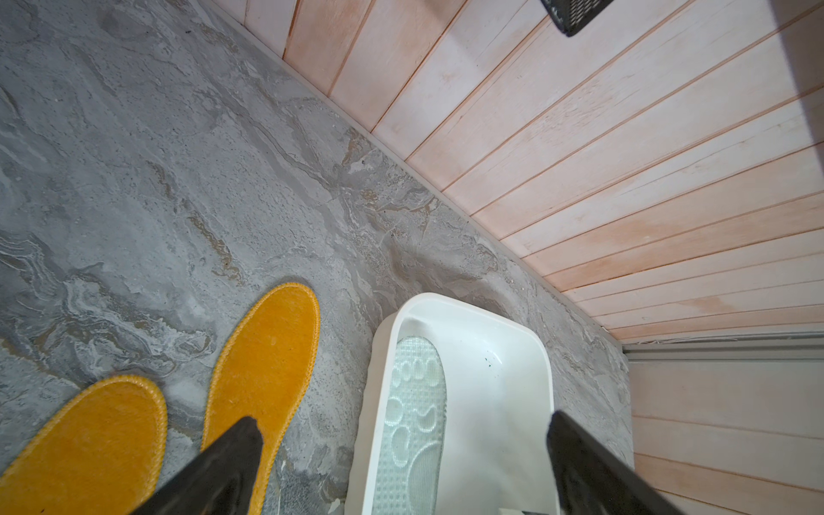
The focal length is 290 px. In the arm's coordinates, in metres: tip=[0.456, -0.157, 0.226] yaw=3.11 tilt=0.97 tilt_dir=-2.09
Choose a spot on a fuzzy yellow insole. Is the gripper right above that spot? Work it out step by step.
Fuzzy yellow insole: at (262, 376)
Spot straight below the gripper: (274, 394)
Error right in the picture ~ -0.012 m
Error up in the picture ~ 0.014 m
Picture right, in the arm's axes = (cos(yaw), sin(yaw)) = (cos(3.11), sin(3.11)) = (-1.000, 0.032)
Picture up, in the arm's axes = (-sin(yaw), cos(yaw)) = (-0.032, -1.000)
Move = error right * picture right + error up * picture up = -0.012 * (-1.000, 0.032) + 0.014 * (-0.032, -1.000) = (0.012, -0.014) m
Target = tip + move = (0.456, -0.157) + (0.012, -0.014) = (0.468, -0.171) m
Length of the move = sqrt(0.012**2 + (-0.014)**2) = 0.018 m
Lined up (within 0.02 m)? 0.018 < 0.02, so yes
